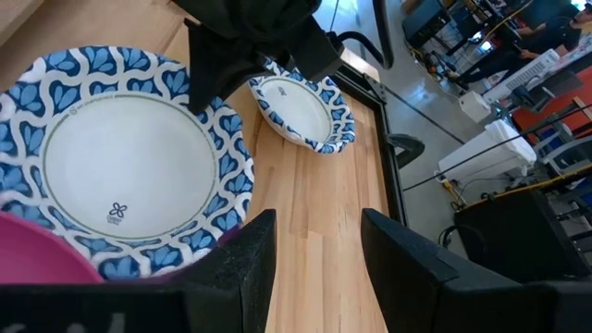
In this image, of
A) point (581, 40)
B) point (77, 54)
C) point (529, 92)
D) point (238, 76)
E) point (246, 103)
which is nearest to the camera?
point (77, 54)

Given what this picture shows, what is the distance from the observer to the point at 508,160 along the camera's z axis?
235.0cm

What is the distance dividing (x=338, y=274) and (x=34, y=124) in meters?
0.318

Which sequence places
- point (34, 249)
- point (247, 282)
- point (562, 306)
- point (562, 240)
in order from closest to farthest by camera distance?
point (562, 306)
point (247, 282)
point (34, 249)
point (562, 240)

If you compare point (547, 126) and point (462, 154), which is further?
point (547, 126)

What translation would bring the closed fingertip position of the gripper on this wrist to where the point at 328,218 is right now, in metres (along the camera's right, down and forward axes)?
(0.036, 0.048, 0.285)

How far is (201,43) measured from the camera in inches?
9.62

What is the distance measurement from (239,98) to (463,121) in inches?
158.87

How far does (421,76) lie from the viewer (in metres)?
3.721

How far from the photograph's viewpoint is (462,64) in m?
4.207

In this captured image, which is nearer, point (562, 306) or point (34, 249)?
point (562, 306)

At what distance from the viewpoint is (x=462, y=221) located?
223.1 cm

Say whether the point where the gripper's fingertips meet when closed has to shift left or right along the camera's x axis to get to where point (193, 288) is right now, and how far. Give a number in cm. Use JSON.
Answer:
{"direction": "left", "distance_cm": 2.3}

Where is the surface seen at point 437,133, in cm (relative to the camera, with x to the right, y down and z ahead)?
(149.3, -35.6, 308.4)

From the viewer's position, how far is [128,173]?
25.9 centimetres

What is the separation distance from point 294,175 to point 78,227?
24.3 cm

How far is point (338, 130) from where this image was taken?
46.4 centimetres

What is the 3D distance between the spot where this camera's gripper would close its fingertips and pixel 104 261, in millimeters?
170

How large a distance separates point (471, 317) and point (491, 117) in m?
4.913

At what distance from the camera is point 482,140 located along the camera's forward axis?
2.417m

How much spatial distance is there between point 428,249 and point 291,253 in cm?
27.3

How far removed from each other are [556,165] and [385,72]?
1.972 m

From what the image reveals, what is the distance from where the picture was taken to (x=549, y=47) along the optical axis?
136.40 inches

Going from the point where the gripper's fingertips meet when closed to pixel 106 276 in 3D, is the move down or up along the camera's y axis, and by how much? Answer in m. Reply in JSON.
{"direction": "down", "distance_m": 0.052}

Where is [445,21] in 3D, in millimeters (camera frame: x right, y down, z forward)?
(2012, -1938, 3932)

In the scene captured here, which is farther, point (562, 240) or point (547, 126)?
point (547, 126)

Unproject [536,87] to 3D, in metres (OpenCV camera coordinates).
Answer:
(3.025, -1.006, 3.694)
